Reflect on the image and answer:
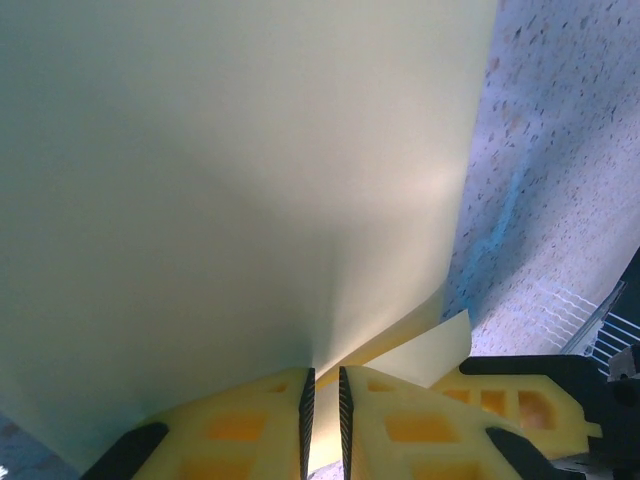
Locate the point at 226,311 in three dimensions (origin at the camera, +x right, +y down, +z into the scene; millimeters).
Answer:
(-16, 12, 67)

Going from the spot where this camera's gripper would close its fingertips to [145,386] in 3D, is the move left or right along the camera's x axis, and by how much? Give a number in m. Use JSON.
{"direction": "left", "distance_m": 0.029}

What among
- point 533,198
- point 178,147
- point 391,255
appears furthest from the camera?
point 533,198

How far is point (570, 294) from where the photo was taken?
12.03 inches

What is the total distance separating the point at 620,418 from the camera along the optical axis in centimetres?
10.4

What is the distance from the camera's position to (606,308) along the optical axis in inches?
22.87

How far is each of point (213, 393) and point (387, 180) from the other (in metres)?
0.054

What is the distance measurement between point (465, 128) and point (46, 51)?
3.17 inches

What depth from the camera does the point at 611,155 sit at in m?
0.190

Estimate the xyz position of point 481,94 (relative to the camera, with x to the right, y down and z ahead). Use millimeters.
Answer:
(37, -33, 88)

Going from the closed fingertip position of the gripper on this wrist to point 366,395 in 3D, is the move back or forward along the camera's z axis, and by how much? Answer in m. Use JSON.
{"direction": "back", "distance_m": 0.021}

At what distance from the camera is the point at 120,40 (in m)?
0.039

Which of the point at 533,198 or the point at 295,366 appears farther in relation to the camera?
the point at 533,198

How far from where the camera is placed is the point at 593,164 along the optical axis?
176 mm

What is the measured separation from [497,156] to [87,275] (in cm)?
10.2

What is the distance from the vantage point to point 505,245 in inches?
5.76

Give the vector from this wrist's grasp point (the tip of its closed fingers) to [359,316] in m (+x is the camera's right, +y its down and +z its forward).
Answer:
(0.009, -0.015, 0.004)

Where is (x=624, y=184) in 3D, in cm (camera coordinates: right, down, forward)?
(19.2, -3.5, 24.3)

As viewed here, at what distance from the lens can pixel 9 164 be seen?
3.8cm

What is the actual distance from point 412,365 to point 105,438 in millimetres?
88

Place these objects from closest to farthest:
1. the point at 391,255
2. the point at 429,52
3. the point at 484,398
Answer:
1. the point at 429,52
2. the point at 391,255
3. the point at 484,398

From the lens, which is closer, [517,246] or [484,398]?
[484,398]

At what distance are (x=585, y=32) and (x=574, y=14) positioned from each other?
0.042 ft

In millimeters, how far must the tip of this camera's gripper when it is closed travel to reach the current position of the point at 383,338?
27

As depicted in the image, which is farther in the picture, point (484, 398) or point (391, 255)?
point (484, 398)

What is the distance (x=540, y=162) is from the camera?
5.15 inches
